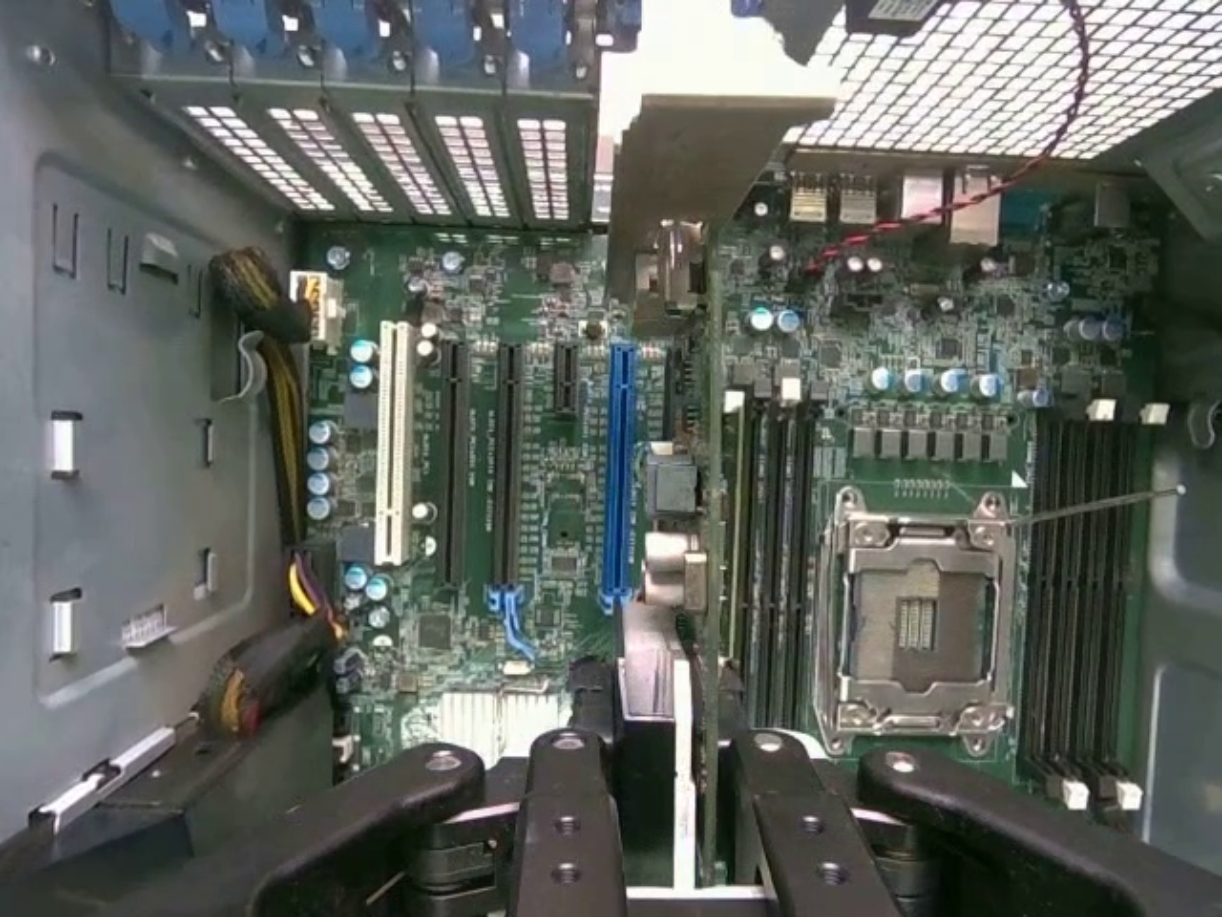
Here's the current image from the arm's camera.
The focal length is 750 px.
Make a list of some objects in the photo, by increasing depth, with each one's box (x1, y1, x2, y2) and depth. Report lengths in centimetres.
1. black cable bundle: [208, 248, 311, 544]; 20.6 cm
2. black cable bundle: [195, 550, 346, 736]; 21.0 cm
3. green motherboard: [304, 201, 1157, 783]; 28.2 cm

